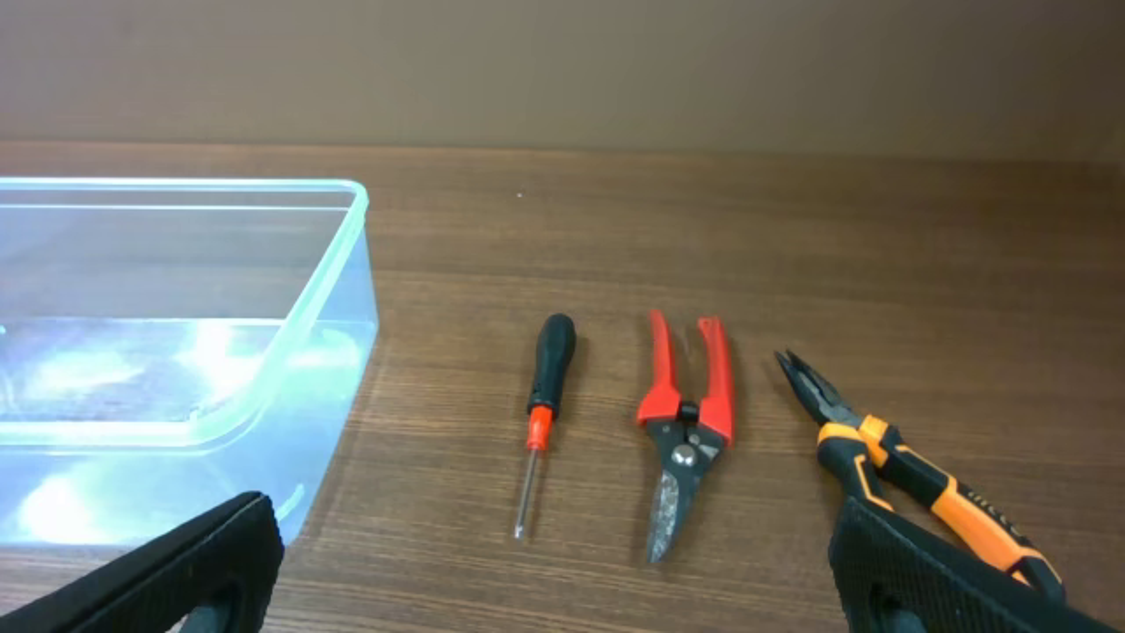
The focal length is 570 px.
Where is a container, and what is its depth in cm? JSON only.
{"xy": [188, 319], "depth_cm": 38.2}
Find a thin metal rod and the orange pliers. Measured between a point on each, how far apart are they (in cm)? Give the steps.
Thin metal rod: pixel (529, 477), depth ≈ 28.6 cm
Orange pliers: pixel (689, 428), depth ≈ 30.4 cm
Gap in the image plane ≈ 8.7 cm
Depth gap = 30.4 - 28.6 = 1.8 cm
Total distance = √(gap in the image plane² + depth gap²) = √(8.7² + 1.8²) = 8.9 cm
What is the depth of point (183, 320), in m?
0.380
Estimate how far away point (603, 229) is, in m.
0.477
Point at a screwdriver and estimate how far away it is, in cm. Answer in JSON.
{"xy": [556, 334], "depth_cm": 35.3}
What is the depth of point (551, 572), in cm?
24.9
